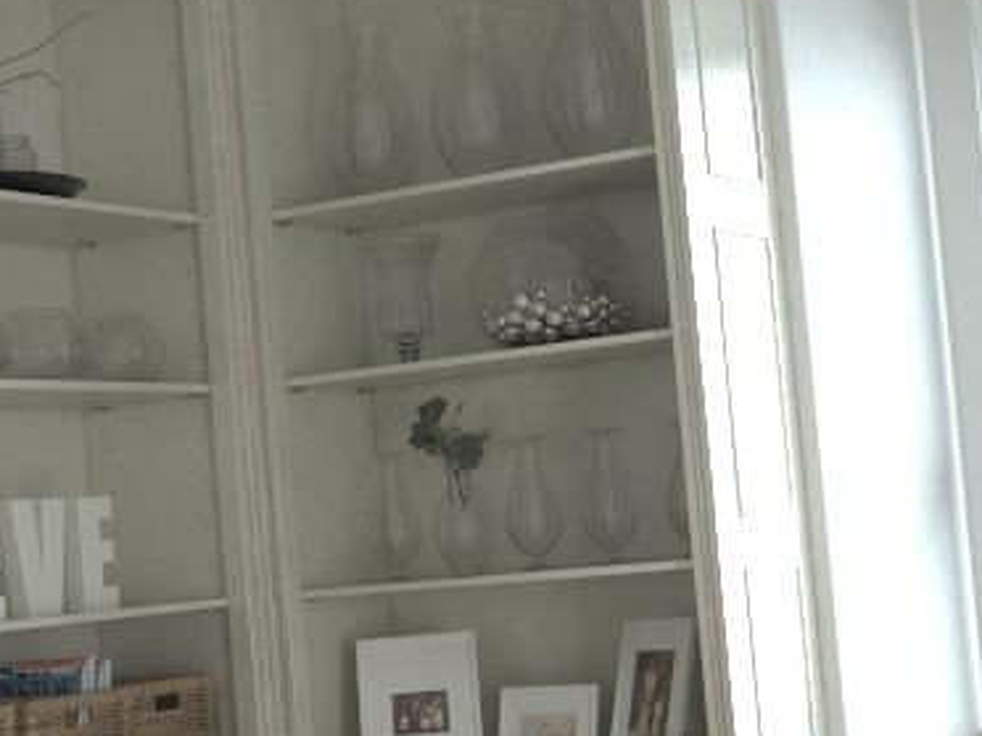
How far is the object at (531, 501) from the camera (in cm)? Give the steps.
Endpoints: (537, 436), (537, 565)
Real span ≈ 24.7 cm
Span in the image = 565 − 436 = 129 px
Focal length ≈ 2340 px
Distance from the camera = focal length × real span / span in the image = 2340 × 24.7 / 129 = 448.0 cm
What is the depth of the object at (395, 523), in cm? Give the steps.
Endpoints: (385, 453), (400, 574)
Real span ≈ 24.0 cm
Span in the image = √((400 − 385)² + (574 − 453)²) = 122 px
Distance from the camera = focal length × real span / span in the image = 2340 × 24.0 / 122 = 460.3 cm
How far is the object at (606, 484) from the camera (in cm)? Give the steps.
Endpoints: (610, 427), (610, 555)
Real span ≈ 24.1 cm
Span in the image = 555 − 427 = 128 px
Distance from the camera = focal length × real span / span in the image = 2340 × 24.1 / 128 = 440.6 cm
